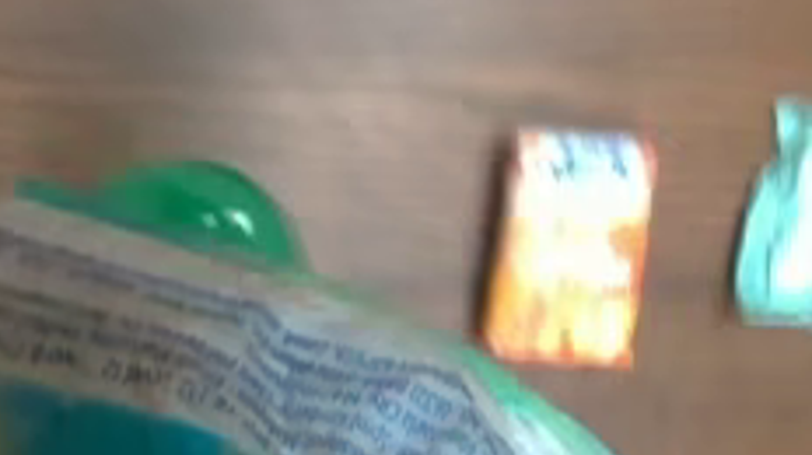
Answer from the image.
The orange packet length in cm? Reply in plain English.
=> About 7.8 centimetres.
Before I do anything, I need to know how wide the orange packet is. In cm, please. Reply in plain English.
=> Roughly 4.9 centimetres.
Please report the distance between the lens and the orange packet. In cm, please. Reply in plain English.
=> I'd estimate 37.8 centimetres.
